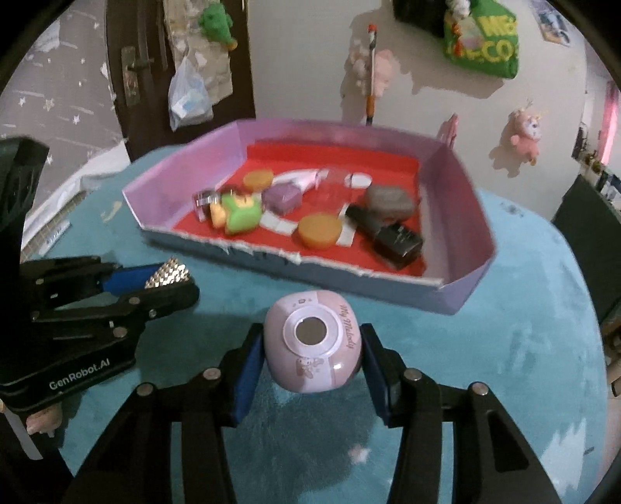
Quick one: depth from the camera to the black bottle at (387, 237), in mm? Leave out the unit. 184
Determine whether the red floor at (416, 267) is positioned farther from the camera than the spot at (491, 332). Yes
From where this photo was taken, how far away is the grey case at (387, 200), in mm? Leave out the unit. 222
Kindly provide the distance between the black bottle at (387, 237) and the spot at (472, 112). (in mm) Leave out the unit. 1082
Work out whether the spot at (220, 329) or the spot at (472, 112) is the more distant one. spot at (472, 112)
